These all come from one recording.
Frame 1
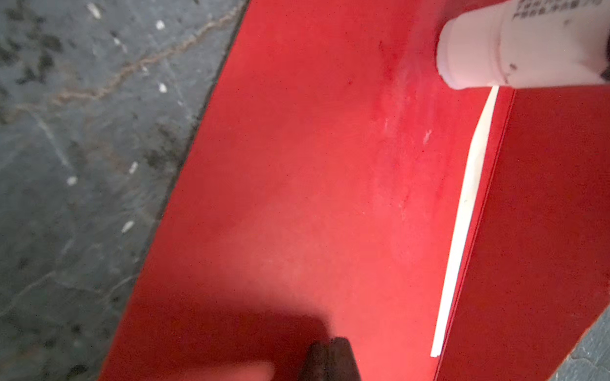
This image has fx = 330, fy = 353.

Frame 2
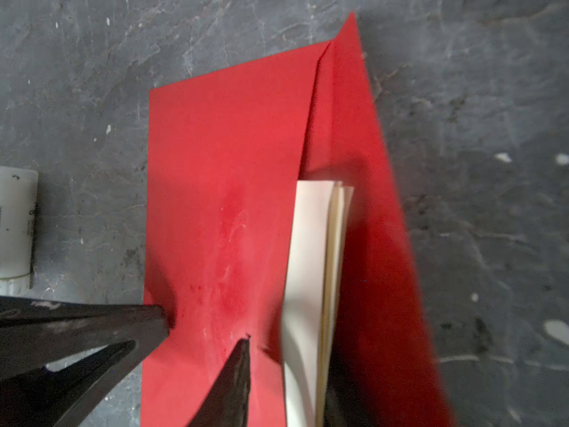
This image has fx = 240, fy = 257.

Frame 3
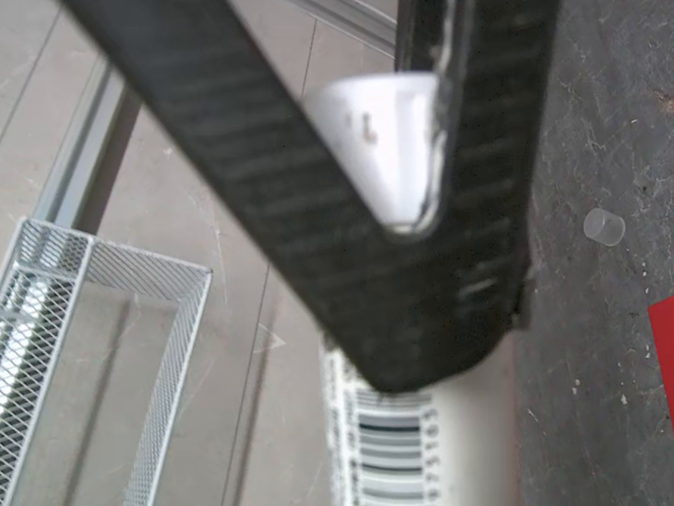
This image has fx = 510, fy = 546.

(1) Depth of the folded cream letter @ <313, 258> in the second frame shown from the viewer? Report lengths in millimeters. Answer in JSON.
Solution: {"answer_mm": 86}
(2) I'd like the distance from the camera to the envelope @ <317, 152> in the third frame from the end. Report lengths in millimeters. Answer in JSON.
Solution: {"answer_mm": 91}
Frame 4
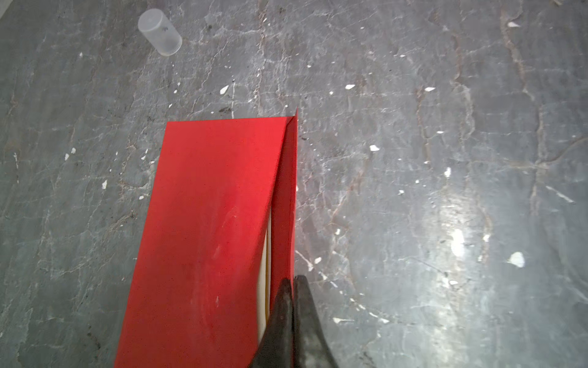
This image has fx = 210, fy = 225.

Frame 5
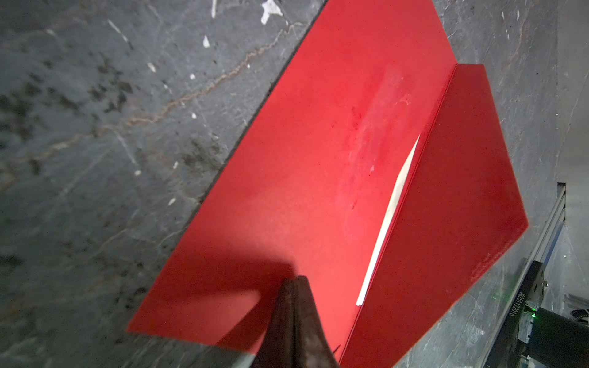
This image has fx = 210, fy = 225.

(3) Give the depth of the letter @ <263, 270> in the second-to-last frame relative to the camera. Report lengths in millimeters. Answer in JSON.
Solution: {"answer_mm": 132}
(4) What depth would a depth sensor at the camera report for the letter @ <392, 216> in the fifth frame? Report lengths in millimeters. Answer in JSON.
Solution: {"answer_mm": 134}
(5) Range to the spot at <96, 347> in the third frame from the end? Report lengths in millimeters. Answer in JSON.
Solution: {"answer_mm": 537}
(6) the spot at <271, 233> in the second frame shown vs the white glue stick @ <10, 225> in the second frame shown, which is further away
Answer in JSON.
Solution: {"answer": "white glue stick @ <10, 225> in the second frame shown"}
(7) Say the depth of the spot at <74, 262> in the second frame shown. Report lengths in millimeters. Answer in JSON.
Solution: {"answer_mm": 177}
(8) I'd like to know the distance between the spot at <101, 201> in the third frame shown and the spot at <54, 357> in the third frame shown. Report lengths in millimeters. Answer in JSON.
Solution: {"answer_mm": 201}
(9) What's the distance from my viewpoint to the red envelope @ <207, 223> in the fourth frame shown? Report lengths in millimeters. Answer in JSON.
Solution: {"answer_mm": 145}
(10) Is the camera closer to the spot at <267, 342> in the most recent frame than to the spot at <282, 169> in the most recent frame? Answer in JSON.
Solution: {"answer": true}
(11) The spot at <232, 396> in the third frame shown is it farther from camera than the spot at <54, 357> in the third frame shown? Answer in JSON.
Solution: {"answer": true}
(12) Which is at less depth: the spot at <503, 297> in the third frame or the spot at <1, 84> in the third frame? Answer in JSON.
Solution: {"answer": "spot at <503, 297> in the third frame"}
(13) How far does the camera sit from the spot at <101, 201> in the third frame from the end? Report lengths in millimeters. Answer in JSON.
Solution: {"answer_mm": 577}
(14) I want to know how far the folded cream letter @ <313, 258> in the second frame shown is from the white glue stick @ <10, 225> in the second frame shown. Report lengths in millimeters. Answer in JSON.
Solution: {"answer_mm": 246}
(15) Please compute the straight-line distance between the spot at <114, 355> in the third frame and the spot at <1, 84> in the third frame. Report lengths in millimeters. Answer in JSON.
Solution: {"answer_mm": 268}
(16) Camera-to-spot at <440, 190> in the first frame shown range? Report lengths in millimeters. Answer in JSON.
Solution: {"answer_mm": 115}
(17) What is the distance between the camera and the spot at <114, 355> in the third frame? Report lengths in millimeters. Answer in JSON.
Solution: {"answer_mm": 539}
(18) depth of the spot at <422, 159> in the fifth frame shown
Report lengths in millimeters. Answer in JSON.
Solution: {"answer_mm": 145}
